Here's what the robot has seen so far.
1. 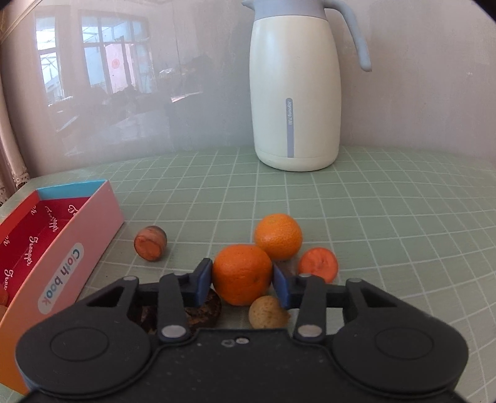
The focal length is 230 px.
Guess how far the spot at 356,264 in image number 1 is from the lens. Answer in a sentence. Looking through the camera, the spot at 356,264 in image number 1 is about 17.3 cm away.
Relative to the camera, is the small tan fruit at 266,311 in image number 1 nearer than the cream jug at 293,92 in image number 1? Yes
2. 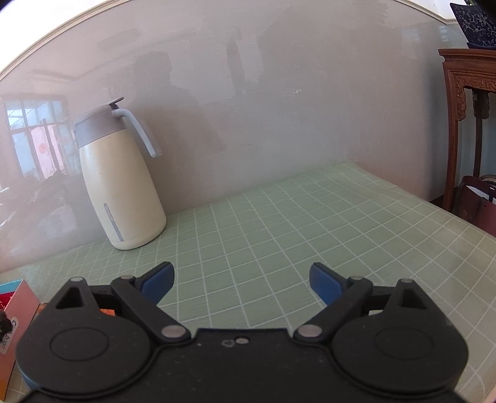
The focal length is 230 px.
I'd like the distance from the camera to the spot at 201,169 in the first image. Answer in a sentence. Along the camera's viewing axis, the spot at 201,169 in the first image is 34.2 cm out.
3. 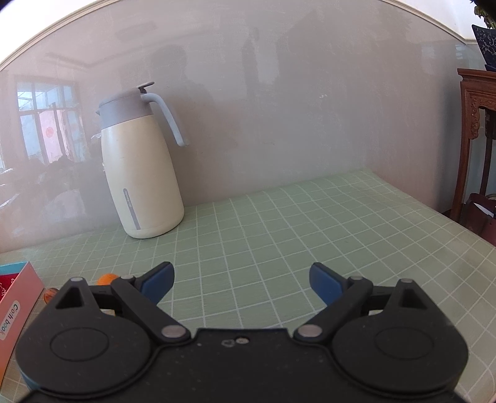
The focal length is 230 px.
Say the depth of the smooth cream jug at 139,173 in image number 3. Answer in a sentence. Judging by eye, the smooth cream jug at 139,173 in image number 3 is 35.0 cm from the camera.
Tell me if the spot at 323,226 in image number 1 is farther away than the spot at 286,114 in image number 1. No
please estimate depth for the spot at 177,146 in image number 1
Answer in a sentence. The spot at 177,146 in image number 1 appears at a camera distance of 44.0 cm.
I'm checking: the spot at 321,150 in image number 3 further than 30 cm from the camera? Yes
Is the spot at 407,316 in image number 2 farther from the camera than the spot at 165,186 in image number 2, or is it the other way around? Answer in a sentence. From the camera's viewpoint, the farther of the spot at 407,316 in image number 2 and the spot at 165,186 in image number 2 is the spot at 165,186 in image number 2.
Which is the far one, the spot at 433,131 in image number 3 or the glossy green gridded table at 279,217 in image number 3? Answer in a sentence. Of the pair the spot at 433,131 in image number 3 and the glossy green gridded table at 279,217 in image number 3, the one farther out is the spot at 433,131 in image number 3.
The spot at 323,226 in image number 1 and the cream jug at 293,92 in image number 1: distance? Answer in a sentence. As the crow flies, the spot at 323,226 in image number 1 to the cream jug at 293,92 in image number 1 is 15.8 cm.
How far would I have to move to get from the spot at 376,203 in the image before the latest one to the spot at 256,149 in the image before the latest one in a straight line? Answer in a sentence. Going straight from the spot at 376,203 in the image before the latest one to the spot at 256,149 in the image before the latest one covers 28.2 cm.
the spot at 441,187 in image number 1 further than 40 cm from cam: No
